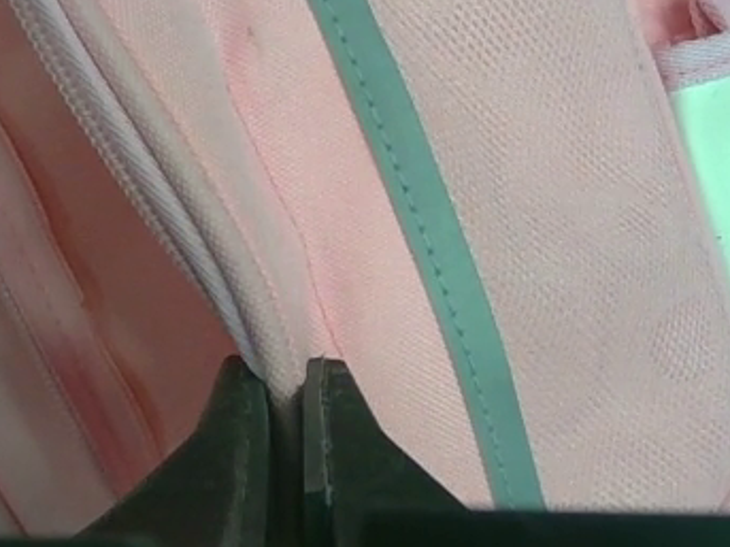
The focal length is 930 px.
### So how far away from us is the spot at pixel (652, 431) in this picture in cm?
21.1 cm.

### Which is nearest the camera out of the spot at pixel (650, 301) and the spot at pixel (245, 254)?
The spot at pixel (245, 254).

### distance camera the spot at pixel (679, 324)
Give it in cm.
21.4 cm.

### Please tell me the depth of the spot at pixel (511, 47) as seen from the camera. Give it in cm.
18.7 cm.

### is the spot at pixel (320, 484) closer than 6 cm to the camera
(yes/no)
No.

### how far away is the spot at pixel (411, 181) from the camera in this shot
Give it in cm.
17.5 cm.

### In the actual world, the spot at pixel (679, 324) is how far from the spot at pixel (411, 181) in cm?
7.9 cm.

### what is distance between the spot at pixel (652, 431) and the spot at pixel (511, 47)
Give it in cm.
9.1 cm.

